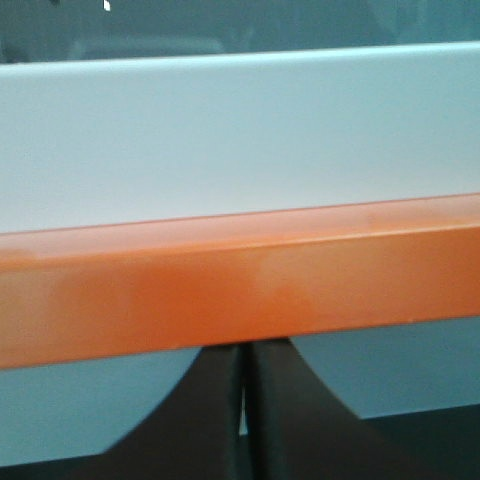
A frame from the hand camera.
[INFO] the orange strip L/R of the jaws: left
[INFO] depth reading for the orange strip: 0.101 meters
[INFO] the orange strip vert. offset from the gripper axis, wrist cam: 0.021 meters up
